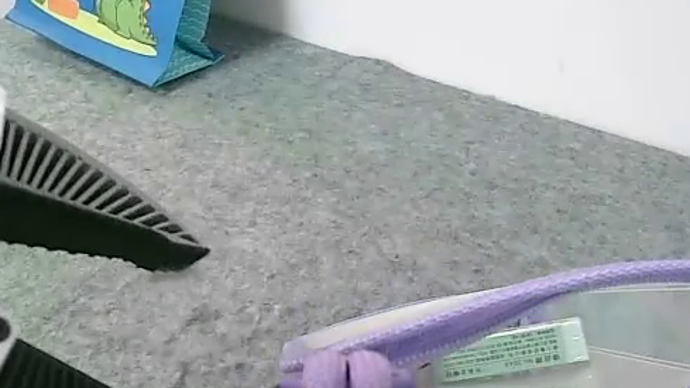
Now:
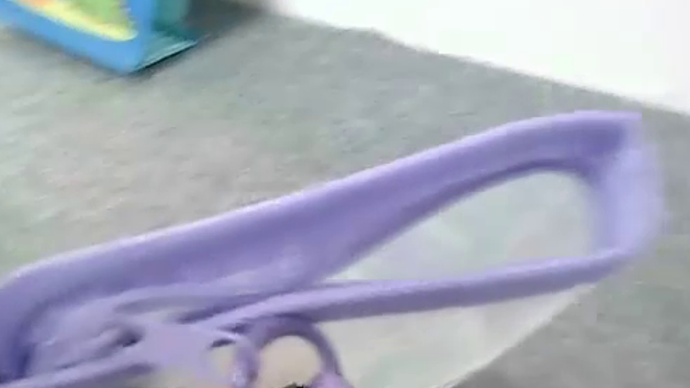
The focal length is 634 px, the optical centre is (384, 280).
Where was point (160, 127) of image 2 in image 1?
[178, 140]
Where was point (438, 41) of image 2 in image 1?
[445, 73]
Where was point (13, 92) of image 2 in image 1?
[37, 99]
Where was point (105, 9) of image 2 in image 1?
[129, 25]
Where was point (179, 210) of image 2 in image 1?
[195, 218]
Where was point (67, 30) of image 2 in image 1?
[92, 43]
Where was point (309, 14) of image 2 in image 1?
[324, 41]
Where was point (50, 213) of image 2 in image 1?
hidden
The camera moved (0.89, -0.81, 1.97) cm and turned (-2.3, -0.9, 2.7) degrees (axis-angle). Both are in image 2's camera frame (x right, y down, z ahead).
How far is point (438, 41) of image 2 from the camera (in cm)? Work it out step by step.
In image 1: (445, 73)
Lens distortion: small
Corrected for the turn = (445, 73) rotated by (2.3, 0.9, -2.7) degrees = (445, 41)
Shift in x = 445 - 438 = 7 px, too small to triangulate
Estimated depth ≈ 51.9 cm
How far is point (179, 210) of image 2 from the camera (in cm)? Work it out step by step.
In image 1: (195, 218)
Lens distortion: small
Corrected for the turn = (195, 218) rotated by (2.3, 0.9, -2.7) degrees = (202, 201)
Shift in x = 202 - 179 = 23 px
Pixels from centre = 202 - 384 = -182 px
Depth = (focal length × move right - pixels from centre × move ahead) / shift = (634 × 0.89 - (-182) × 1.97) / 23 = (564.26 - (-358.54)) / 23 = 922.8 / 23 = 40.1 cm
